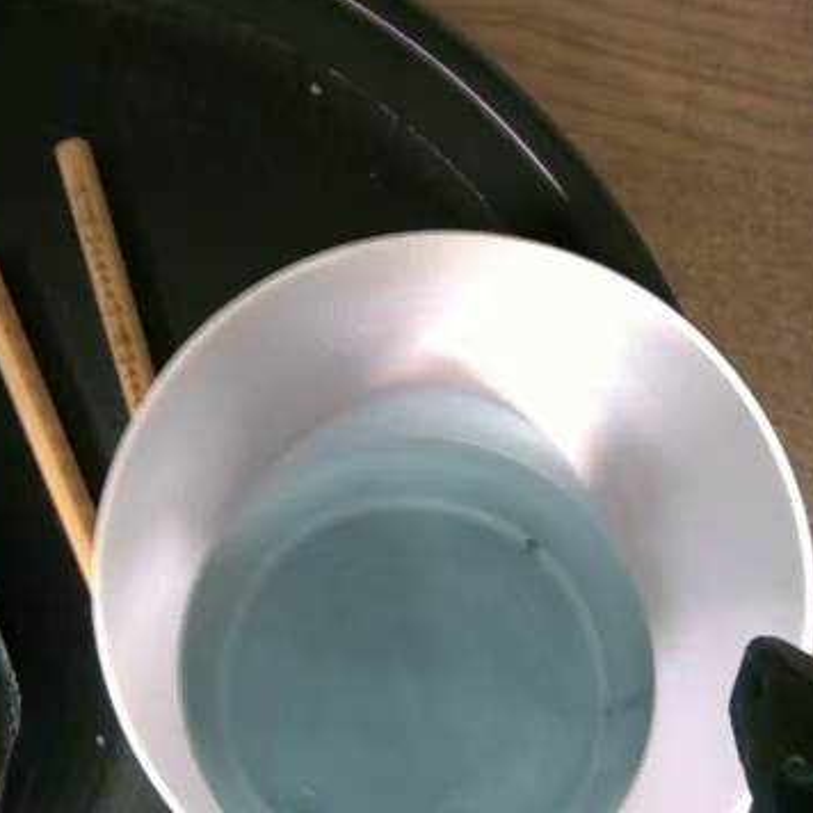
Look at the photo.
* **claw alignment to the shallow black tray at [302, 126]:** left: 2 cm and up: 6 cm
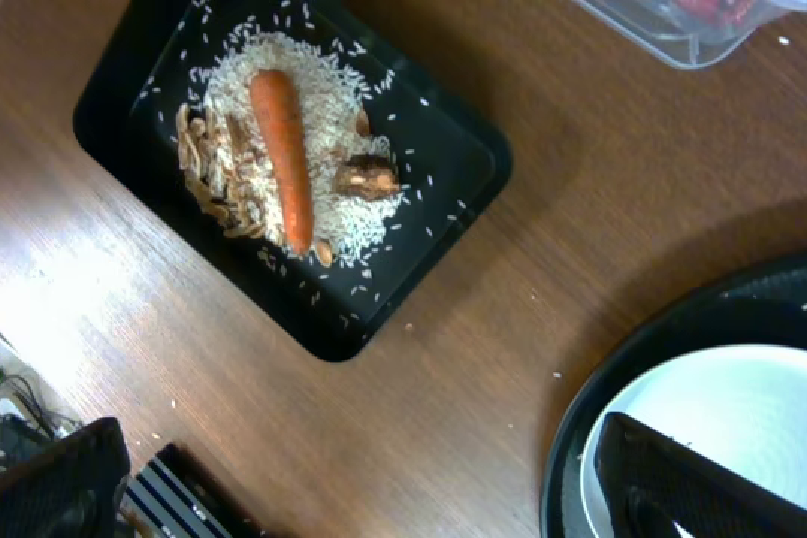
* **claw alignment to the carrot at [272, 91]:** left: 6 cm and up: 4 cm
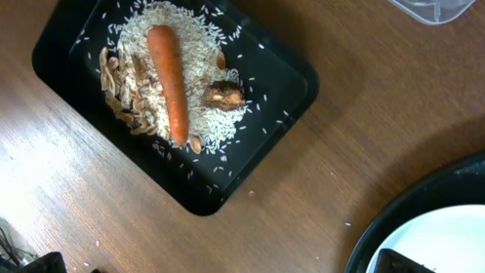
* **claw alignment to the carrot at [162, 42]:** left: 6 cm and up: 3 cm
